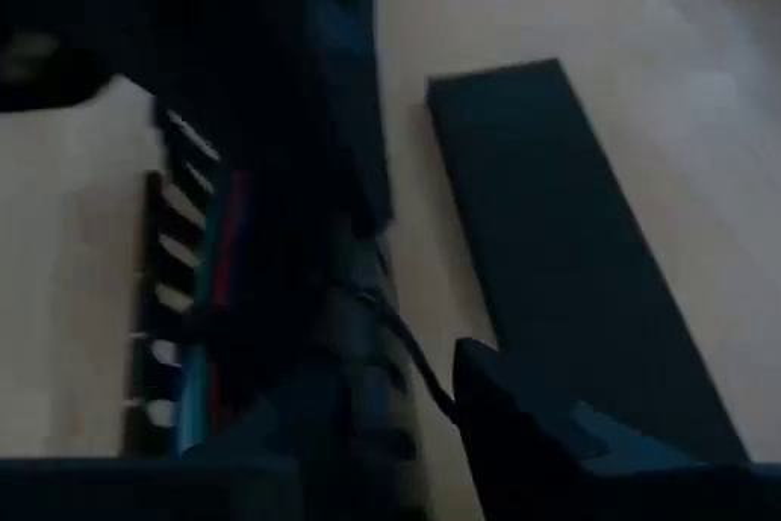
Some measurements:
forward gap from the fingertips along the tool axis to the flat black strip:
5.4 cm.
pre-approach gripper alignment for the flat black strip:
5.5 cm to the right; 0.5 cm up.
